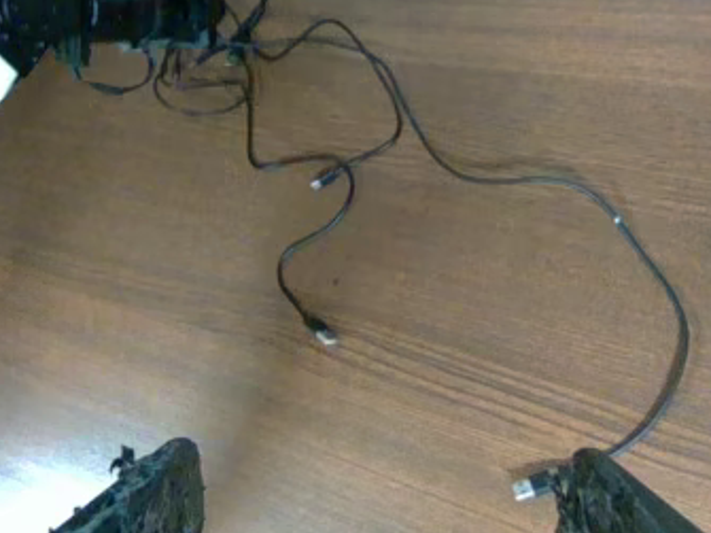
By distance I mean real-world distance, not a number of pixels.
| point [673, 476] distance from point [410, 387] | 192 millimetres |
| measured distance point [90, 519] to point [387, 122] | 552 millimetres |
| 3D distance between point [578, 173] and point [421, 105] | 150 millimetres |
| closer: point [578, 173] or point [673, 476] | point [673, 476] |
| farthest of point [90, 519] and point [421, 105] | point [421, 105] |
| point [410, 387] depth from viewpoint | 535 millimetres |
| point [476, 372] depth estimate | 517 millimetres |
